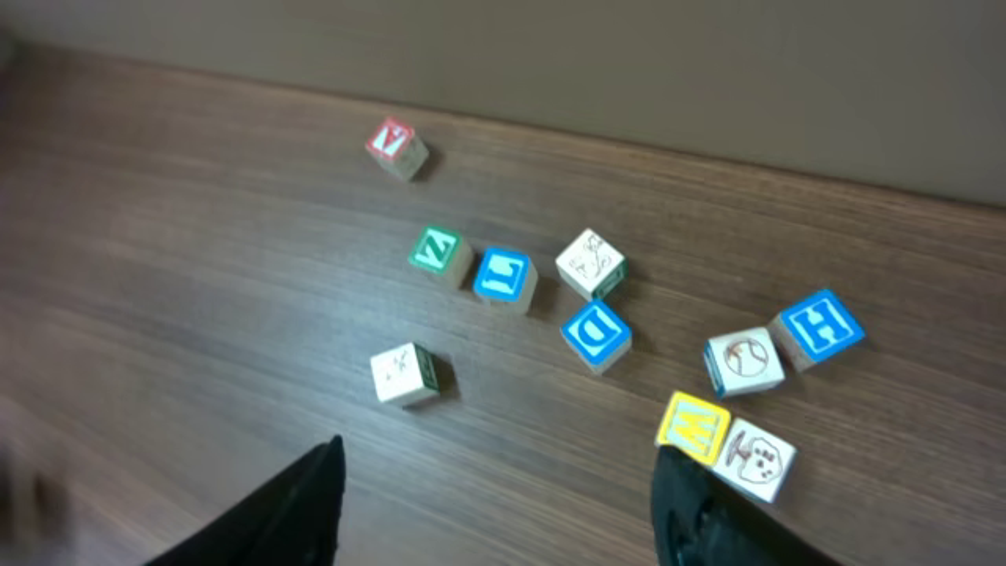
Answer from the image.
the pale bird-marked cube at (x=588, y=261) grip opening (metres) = 0.037
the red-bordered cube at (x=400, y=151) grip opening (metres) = 0.041
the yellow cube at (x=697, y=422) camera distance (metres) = 0.263
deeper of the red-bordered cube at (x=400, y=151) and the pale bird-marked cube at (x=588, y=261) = red-bordered cube
